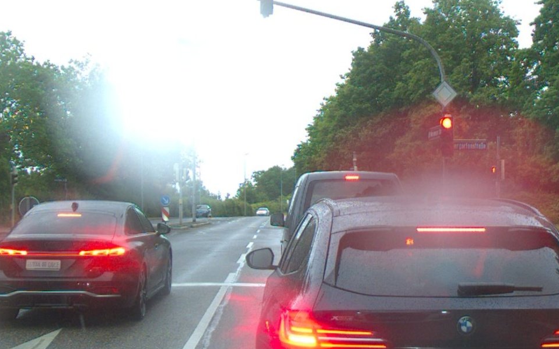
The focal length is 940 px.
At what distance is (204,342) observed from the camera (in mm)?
9882

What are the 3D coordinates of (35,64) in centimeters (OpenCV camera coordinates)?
(-1922, -827, 7567)

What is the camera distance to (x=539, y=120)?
48.9m

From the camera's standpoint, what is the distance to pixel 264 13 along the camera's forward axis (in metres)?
19.4

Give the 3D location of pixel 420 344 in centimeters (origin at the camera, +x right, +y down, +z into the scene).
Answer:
(63, 72, 416)

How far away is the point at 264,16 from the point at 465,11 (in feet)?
142

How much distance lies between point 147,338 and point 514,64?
45634 mm

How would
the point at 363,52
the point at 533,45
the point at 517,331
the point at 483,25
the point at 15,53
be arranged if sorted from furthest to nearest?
1. the point at 15,53
2. the point at 363,52
3. the point at 483,25
4. the point at 533,45
5. the point at 517,331

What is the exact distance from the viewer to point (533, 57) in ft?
169

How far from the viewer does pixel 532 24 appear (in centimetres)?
5206

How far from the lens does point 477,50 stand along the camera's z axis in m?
61.0

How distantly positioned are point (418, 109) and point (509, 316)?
58.8 metres

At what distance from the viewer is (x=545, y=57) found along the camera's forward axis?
166ft

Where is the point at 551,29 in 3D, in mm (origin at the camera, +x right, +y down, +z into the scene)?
(14908, -7578, 51097)

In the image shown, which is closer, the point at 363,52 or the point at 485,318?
the point at 485,318

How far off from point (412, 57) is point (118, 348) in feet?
181

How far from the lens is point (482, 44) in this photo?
59.4 metres

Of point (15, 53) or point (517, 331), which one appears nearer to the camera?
point (517, 331)

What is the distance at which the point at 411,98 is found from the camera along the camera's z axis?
198 feet

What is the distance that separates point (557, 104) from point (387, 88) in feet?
64.6

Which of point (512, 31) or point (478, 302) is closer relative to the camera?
point (478, 302)

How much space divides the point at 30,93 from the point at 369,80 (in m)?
24.8

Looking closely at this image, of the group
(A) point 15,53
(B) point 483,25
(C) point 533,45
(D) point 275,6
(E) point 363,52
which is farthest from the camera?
(A) point 15,53
